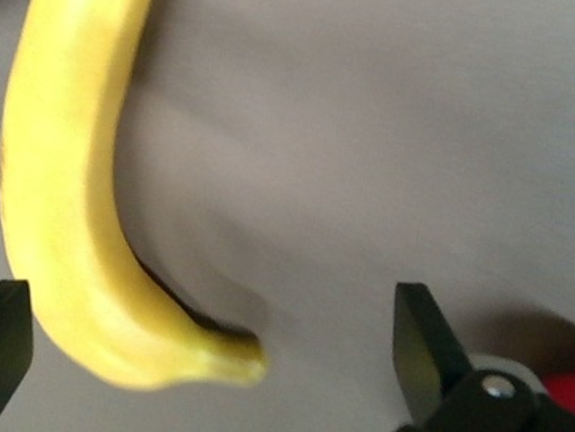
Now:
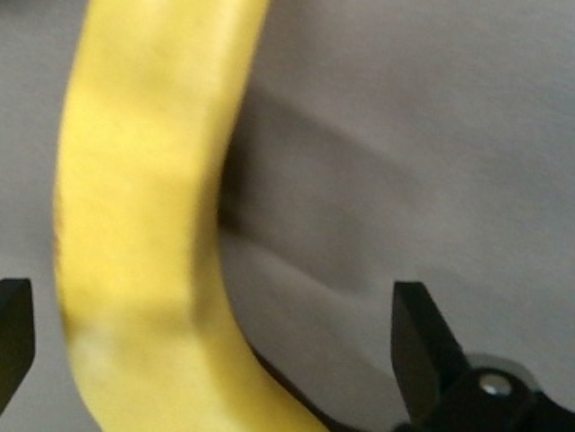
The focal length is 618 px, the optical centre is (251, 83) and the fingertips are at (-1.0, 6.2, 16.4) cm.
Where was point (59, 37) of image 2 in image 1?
[8, 38]
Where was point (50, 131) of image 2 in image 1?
out of view
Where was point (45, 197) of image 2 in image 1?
out of view
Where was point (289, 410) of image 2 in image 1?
[161, 303]
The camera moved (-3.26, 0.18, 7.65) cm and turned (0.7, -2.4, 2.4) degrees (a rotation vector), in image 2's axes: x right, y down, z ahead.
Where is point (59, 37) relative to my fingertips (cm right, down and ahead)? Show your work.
In image 1: (8, 38)
Lens distortion: small
Corrected for the turn = (8, 38) rotated by (-0.7, 2.4, -2.4) degrees = (36, 56)
Disparity in x = 36 − 59 = -23 px
Pixels from centre = 36 − 251 = -215 px
Depth = (focal length × move right − pixels from centre × move ahead) / disparity = (618 × (-3.26) − (-215) × 7.65) / (-23) = (-2014.68 − (-1644.75)) / (-23) = -369.93 / (-23) = 16.1 cm
Right of the camera = (x − centre x) × depth / focal length = (59 − 251) × 16.1 / 618 = -5.0 cm
Down from the camera = (y − centre y) × depth / focal length = (37 − 83) × 16.1 / 618 = -1.2 cm
From the fingertips = (right, down, depth) − fingertips = (-5.0, -1.2, 16.1) − (-1.0, 6.2, 16.4) = (-4.0, -7.4, -0.3) cm
Between the fingers? no
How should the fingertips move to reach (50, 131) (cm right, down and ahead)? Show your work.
In image 1: out of view, so can't triangulate
Depth by eye ≈ 17.0 cm
Right of the camera = (x − centre x) × depth / focal length = (50 − 251) × 17.0 / 618 = -5.5 cm
Down from the camera = (y − centre y) × depth / focal length = (131 − 83) × 17.0 / 618 = 1.3 cm
From the fingertips = (right, down, depth) − fingertips = (-5.5, 1.3, 17.0) − (-1.0, 6.2, 16.4) = (-4.5, -4.9, 0.6) cm
Between the fingers? no
